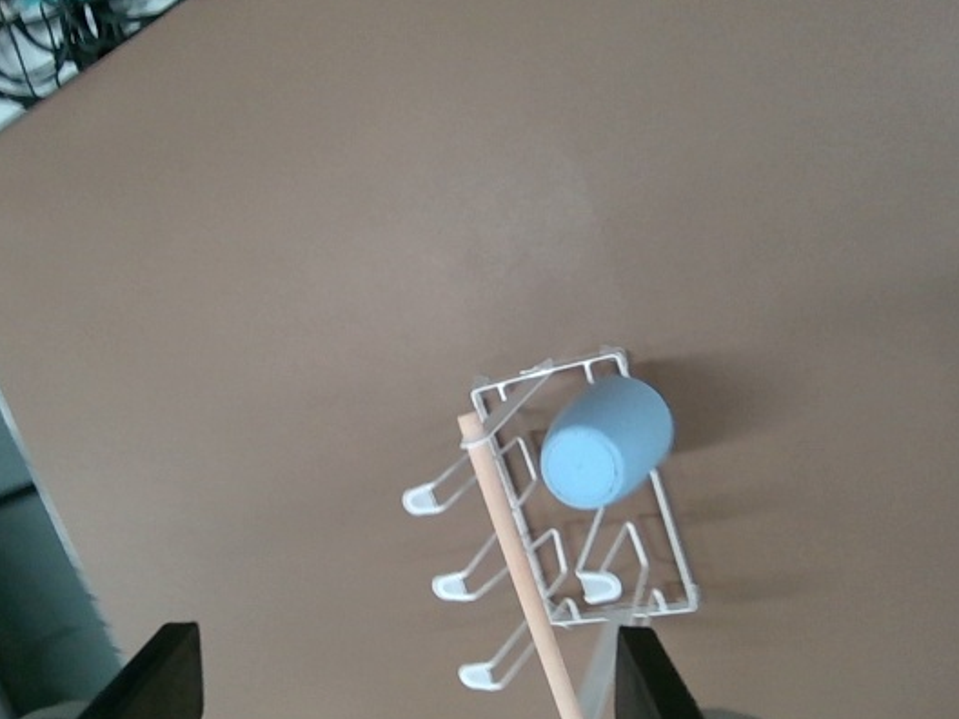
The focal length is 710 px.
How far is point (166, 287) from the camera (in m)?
0.720
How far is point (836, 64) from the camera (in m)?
0.454
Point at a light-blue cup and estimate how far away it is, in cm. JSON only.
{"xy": [607, 438], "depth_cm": 41.5}
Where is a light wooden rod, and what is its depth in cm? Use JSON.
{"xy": [520, 585], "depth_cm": 44.7}
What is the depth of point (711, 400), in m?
0.544
